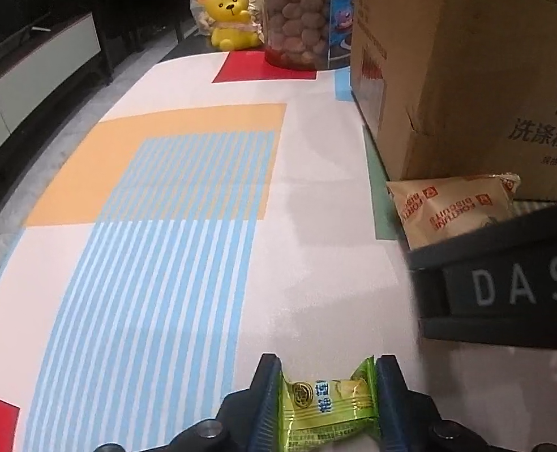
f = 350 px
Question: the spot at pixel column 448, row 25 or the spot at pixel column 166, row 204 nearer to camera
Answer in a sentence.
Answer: Of the spot at pixel column 448, row 25 and the spot at pixel column 166, row 204, nearest the camera position is the spot at pixel column 448, row 25.

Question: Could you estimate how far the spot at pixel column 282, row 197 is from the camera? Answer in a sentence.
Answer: The distance from the camera to the spot at pixel column 282, row 197 comes out to 0.190 m.

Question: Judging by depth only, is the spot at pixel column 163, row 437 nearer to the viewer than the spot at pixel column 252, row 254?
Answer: Yes.

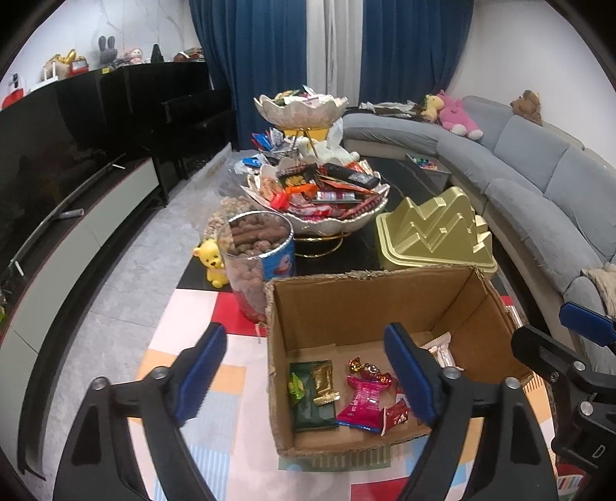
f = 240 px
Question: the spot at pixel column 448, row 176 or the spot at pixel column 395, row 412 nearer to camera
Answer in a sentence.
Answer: Of the spot at pixel column 448, row 176 and the spot at pixel column 395, row 412, nearest the camera position is the spot at pixel column 395, row 412.

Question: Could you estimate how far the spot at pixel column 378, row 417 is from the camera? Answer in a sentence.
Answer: The distance from the camera to the spot at pixel column 378, row 417 comes out to 0.216 m.

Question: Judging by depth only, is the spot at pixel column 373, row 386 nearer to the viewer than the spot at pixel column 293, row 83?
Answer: Yes.

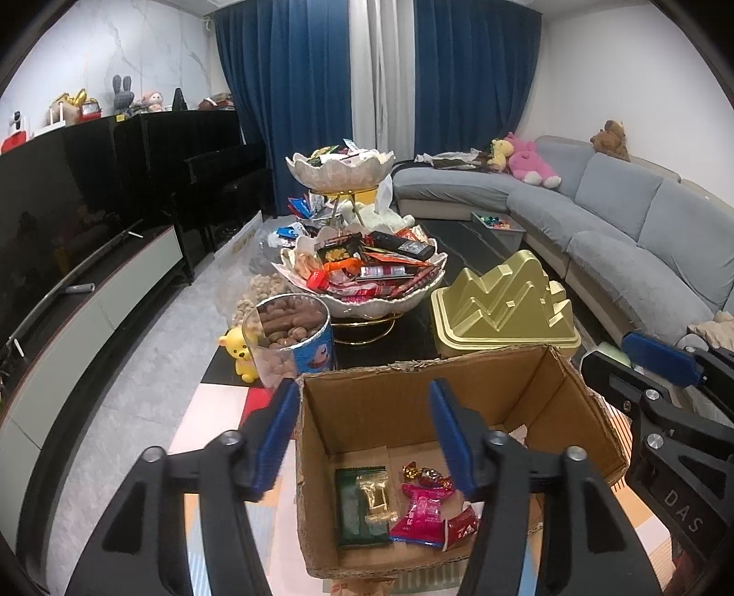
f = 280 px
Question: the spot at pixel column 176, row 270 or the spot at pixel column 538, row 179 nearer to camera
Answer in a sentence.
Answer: Of the spot at pixel column 176, row 270 and the spot at pixel column 538, row 179, nearest the camera position is the spot at pixel column 176, row 270.

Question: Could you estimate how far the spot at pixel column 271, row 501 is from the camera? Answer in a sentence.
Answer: The distance from the camera to the spot at pixel column 271, row 501 comes out to 0.251 m.

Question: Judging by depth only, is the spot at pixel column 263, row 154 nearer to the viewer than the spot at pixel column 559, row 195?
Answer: No.

